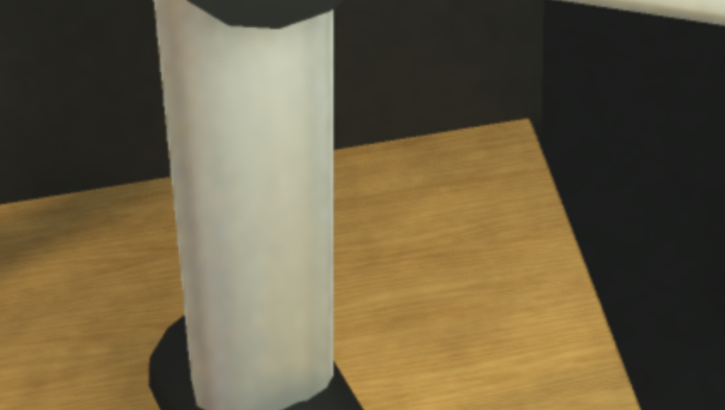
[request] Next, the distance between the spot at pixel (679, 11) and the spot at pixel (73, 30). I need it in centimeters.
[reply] Estimated: 61.0 centimetres.
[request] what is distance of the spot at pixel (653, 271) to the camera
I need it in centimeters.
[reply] Around 198.5 centimetres.
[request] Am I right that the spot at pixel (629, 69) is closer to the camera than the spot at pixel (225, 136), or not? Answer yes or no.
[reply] no
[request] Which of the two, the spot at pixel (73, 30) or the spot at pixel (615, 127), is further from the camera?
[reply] Probably the spot at pixel (615, 127).
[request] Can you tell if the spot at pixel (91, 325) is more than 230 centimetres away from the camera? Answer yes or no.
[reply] no
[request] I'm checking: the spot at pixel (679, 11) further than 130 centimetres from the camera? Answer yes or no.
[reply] no
